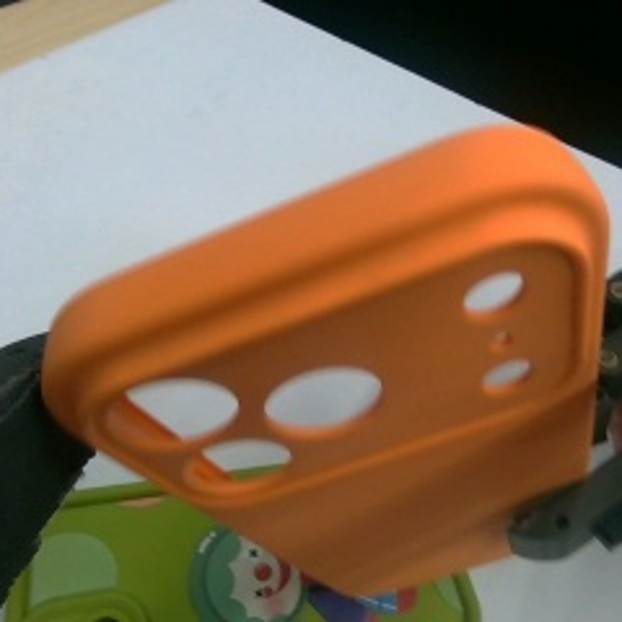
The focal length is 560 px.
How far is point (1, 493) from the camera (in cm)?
6.5
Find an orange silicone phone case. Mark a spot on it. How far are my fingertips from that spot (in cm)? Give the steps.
Where the fingertips would meet: pixel (364, 348), depth ≈ 11.4 cm
Orange silicone phone case: pixel (413, 281), depth ≈ 6.3 cm
Forward = object depth - fingertip depth = 6.3 - 11.4 = -5.1 cm
Right of the fingertips ≈ 0.1 cm
Down from the fingertips ≈ -1.1 cm
Straight-line distance = √(forward² + right² + down²) = √((-5.1)² + 0.1² + (-1.1)²) = 5.2 cm
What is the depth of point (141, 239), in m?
0.284
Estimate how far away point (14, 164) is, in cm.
29.7
